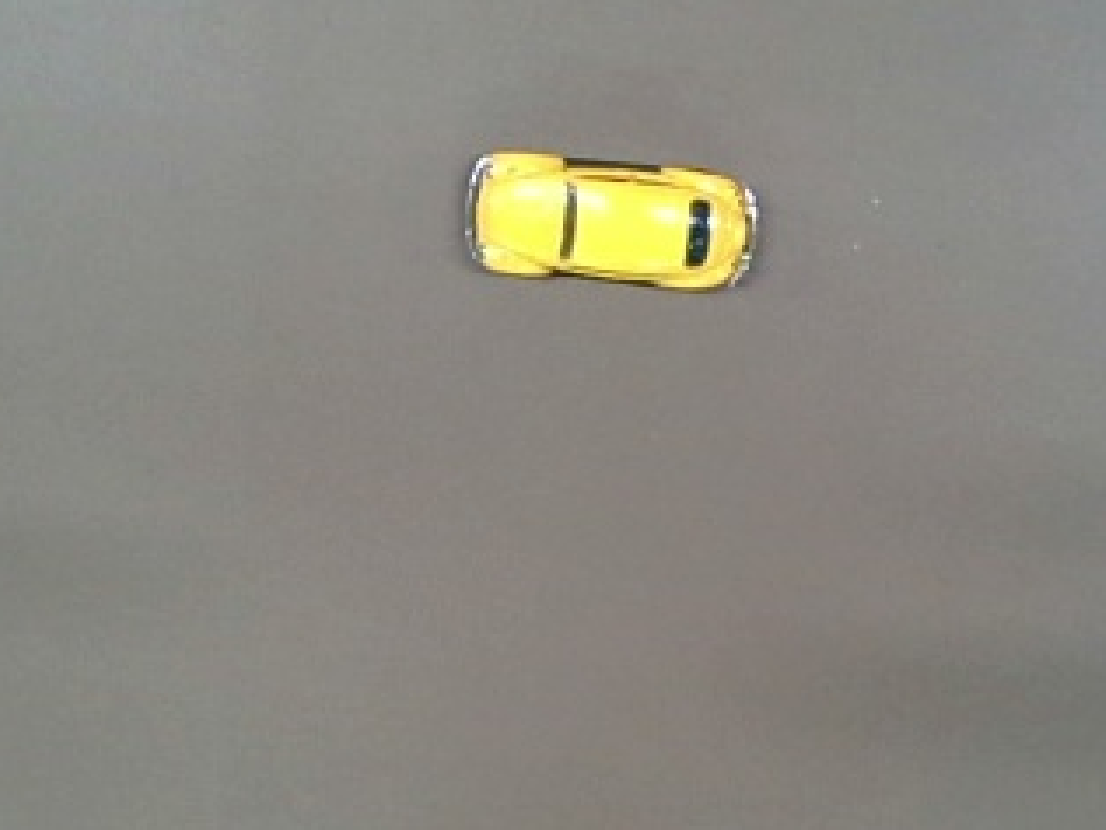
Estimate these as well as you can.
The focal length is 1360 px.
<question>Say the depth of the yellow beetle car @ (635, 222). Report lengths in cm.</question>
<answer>50.7 cm</answer>
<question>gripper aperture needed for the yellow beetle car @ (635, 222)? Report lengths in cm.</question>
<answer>4.5 cm</answer>
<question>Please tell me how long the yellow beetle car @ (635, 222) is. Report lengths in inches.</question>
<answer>4.4 in</answer>
